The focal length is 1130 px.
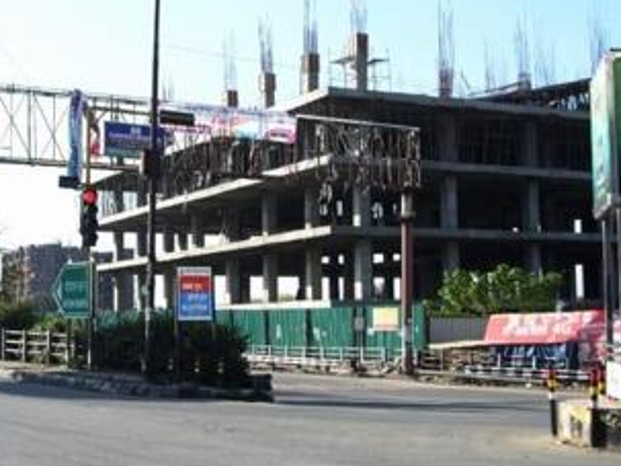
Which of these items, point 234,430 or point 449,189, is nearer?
point 234,430

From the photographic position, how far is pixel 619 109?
16890 millimetres

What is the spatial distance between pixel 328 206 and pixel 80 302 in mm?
41814

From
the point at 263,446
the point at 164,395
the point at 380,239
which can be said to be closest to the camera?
the point at 263,446

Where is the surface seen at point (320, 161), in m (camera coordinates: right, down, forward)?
(0.44, -3.07, 48.76)

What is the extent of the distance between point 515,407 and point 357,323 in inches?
907

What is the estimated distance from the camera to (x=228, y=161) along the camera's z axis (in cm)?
5434

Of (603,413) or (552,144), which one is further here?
(552,144)

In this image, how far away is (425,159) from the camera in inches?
2829

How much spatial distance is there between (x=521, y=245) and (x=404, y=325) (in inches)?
1337

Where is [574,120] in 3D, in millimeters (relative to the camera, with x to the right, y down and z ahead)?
(17468, -7434, 75624)

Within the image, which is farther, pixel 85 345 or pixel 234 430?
pixel 85 345

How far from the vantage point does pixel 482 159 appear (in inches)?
2952

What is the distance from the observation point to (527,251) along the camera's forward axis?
7587 cm

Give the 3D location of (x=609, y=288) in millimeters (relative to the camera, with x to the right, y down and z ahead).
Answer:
(5063, 939, 19261)

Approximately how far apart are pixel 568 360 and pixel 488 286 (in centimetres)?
1573

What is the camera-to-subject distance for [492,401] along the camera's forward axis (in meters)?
28.9

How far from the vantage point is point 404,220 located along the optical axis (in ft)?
145

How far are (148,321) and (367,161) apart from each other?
856 inches

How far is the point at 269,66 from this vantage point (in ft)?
248

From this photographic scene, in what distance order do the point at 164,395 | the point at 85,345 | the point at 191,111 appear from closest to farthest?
the point at 164,395 → the point at 85,345 → the point at 191,111

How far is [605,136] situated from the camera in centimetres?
1739

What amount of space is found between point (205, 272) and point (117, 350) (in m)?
4.94
